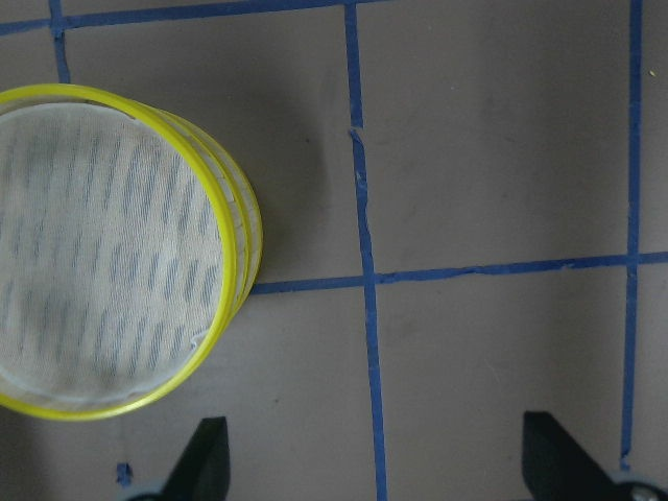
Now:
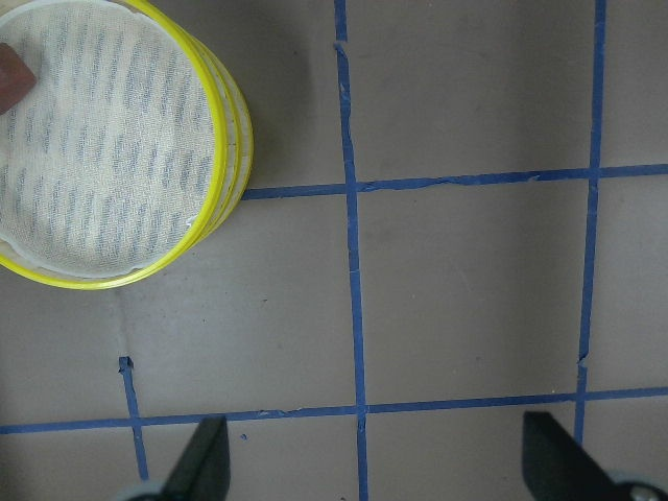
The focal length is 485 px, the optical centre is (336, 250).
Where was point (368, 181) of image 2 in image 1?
[388, 272]
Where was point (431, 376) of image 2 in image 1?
[459, 479]
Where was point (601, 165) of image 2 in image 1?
[640, 251]
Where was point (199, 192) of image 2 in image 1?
[205, 304]
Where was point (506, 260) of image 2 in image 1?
[539, 353]
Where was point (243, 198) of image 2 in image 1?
[252, 293]
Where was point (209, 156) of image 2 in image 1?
[216, 265]
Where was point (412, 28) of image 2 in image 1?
[433, 112]
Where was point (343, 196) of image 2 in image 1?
[361, 289]
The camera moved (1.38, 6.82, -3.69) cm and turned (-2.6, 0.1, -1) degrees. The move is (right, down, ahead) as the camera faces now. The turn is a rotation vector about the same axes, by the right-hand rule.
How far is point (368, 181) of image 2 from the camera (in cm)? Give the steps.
In image 1: (388, 272)
Lens distortion: small
Corrected for the turn = (388, 272) rotated by (2.6, -0.1, 1) degrees = (387, 251)
Shift in y = 251 - 181 = 70 px
Pixels from centre = 251 - 250 = 1 px
Depth = (focal length * move down - pixels from centre * move ahead) / shift = (485 * 6.82 - 1 * (-3.69)) / 70 = (3307.7 - (-3.69)) / 70 = 3311.39 / 70 = 47.3 cm
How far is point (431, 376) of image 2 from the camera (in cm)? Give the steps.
In image 1: (459, 479)
Lens distortion: small
Corrected for the turn = (459, 479) rotated by (2.6, -0.1, 1) degrees = (452, 455)
Shift in y = 455 - 376 = 79 px
Pixels from centre = 455 - 250 = 205 px
Depth = (focal length * move down - pixels from centre * move ahead) / shift = (485 * 6.82 - 205 * (-3.69)) / 79 = (3307.7 - (-756.45)) / 79 = 4064.15 / 79 = 51.4 cm
